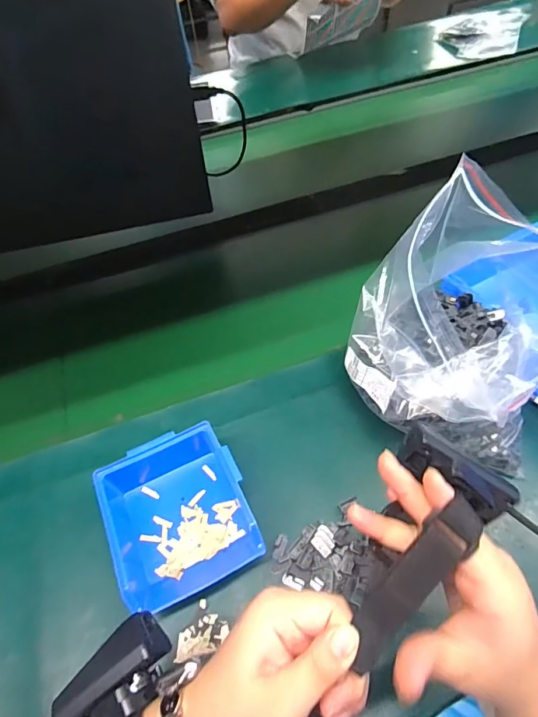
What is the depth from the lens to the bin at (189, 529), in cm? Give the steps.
Edges: (147, 442), (199, 593)
Real size across the view ~ 15.4 cm
Apparent size = sqrt((199 - 147)**2 + (593 - 442)**2) = 160 px
Focal length ~ 420 px
Distance = focal length * real size / apparent size = 420 * 15.4 / 160 = 40.4 cm
